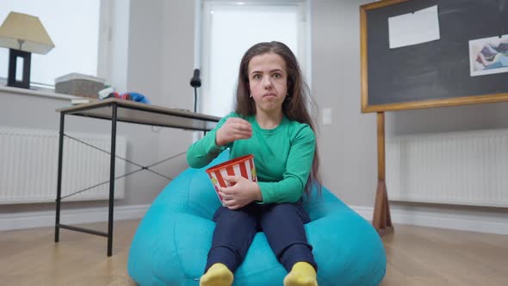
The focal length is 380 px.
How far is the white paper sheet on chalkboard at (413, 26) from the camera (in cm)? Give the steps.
Edge pixels: (388, 33), (438, 21)
Real size ≈ 32.8 cm
Apparent size = √((438 − 388)² + (33 − 21)²) = 51 px
Distance = focal length × real size ÷ apparent size = 380 × 32.8 ÷ 51 = 244.4 cm
